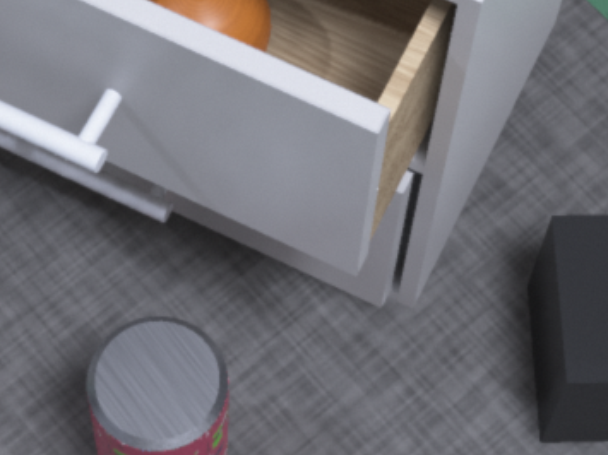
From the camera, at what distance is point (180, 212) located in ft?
3.77

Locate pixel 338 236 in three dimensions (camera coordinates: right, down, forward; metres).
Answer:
(0.015, 0.004, 0.935)

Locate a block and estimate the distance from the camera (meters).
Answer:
[607,327], 1.044 meters

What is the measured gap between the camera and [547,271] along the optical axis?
3.562ft

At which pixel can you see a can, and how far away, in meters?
(160, 414), 0.993 meters

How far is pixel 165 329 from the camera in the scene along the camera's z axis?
1.01 metres

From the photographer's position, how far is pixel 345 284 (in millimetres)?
1130

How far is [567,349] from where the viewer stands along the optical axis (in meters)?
1.04

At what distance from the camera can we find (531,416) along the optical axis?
112.7cm

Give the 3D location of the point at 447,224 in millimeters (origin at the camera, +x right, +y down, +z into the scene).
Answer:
(76, -1, 1128)

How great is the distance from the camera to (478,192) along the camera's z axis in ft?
3.86

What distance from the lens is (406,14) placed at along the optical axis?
1.02 m
